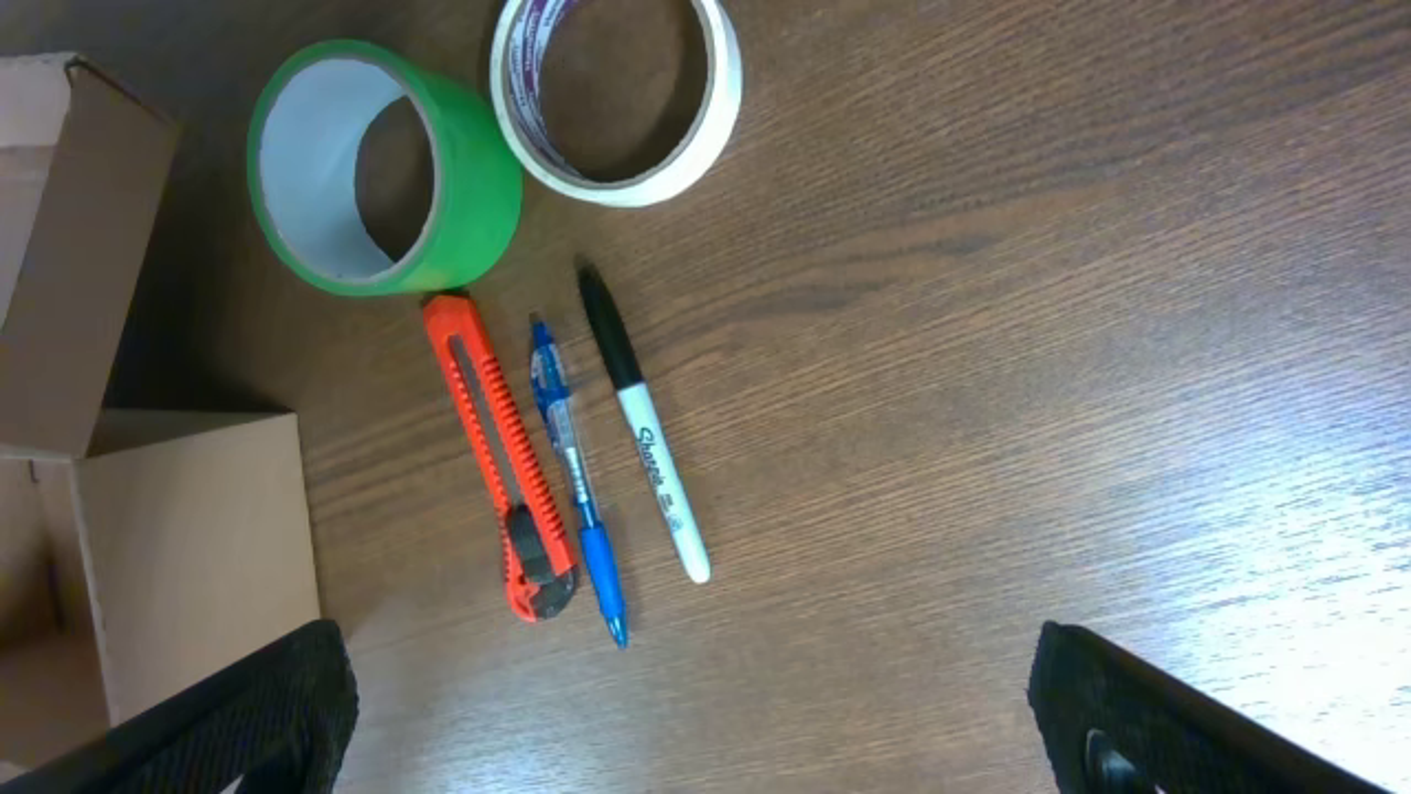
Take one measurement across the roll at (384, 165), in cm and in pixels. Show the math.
Actual size ≈ 8.4 cm
Edges: (384, 51), (384, 294)
Size in the image = 294 − 51 = 243 px
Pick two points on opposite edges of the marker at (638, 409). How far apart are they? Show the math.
Actual size ≈ 14.1 cm
Edges: (583, 262), (702, 580)
Size in the image = √((702 − 583)² + (580 − 262)²) = 340 px
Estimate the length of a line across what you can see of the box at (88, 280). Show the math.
Actual size ≈ 13.5 cm
Edges: (88, 65), (88, 446)
Size in the image = 446 − 65 = 381 px
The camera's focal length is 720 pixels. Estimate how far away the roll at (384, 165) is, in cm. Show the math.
Distance = focal length × actual size ÷ size in the image = 720 × 8.4 ÷ 243 = 24.9 cm
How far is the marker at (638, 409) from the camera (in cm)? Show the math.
Distance = focal length × actual size ÷ size in the image = 720 × 14.1 ÷ 340 = 29.9 cm
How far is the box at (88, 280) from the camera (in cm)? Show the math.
Distance = focal length × actual size ÷ size in the image = 720 × 13.5 ÷ 381 = 25.5 cm
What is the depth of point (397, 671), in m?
0.359
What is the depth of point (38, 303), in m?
0.239
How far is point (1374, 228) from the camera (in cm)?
22.3
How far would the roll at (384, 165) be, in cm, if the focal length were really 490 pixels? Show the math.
Distance = focal length × actual size ÷ size in the image = 490 × 8.4 ÷ 243 = 16.9 cm
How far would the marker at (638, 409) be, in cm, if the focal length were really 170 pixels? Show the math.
Distance = focal length × actual size ÷ size in the image = 170 × 14.1 ÷ 340 = 7.0 cm
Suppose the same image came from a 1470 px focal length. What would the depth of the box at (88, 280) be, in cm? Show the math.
Distance = focal length × actual size ÷ size in the image = 1470 × 13.5 ÷ 381 = 52.1 cm
